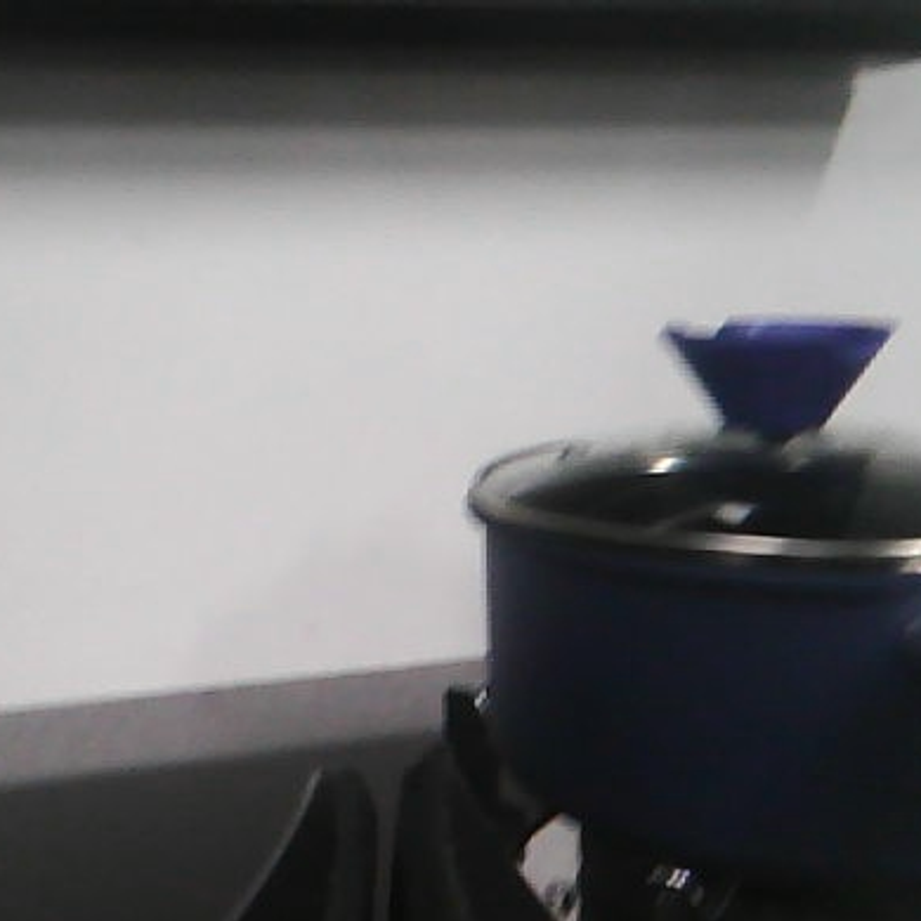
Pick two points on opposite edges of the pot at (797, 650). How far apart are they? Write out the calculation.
Real size ≈ 13.8 cm
Edges: (805, 324), (805, 882)
Size in pixels = 882 - 324 = 558 px
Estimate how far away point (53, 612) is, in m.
0.560
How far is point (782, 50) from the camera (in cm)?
53.1
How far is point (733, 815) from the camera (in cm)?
27.8
